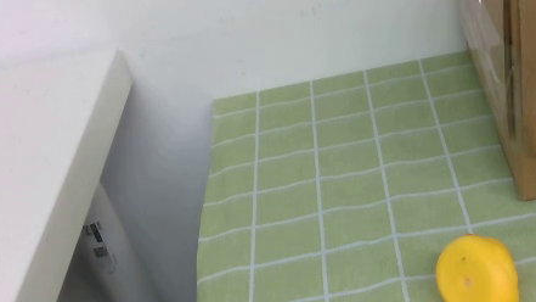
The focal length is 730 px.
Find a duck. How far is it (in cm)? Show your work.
Location: (478, 280)
Edge pixels: (435, 279), (518, 279)
Size in pixels = 518 - 435 = 83 px
Actual size ≈ 4.8 cm
Distance = focal length * actual size / size in pixels = 730 * 4.8 / 83 = 42.2 cm
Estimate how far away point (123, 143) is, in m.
0.736
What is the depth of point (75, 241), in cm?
51.6
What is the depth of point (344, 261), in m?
0.494
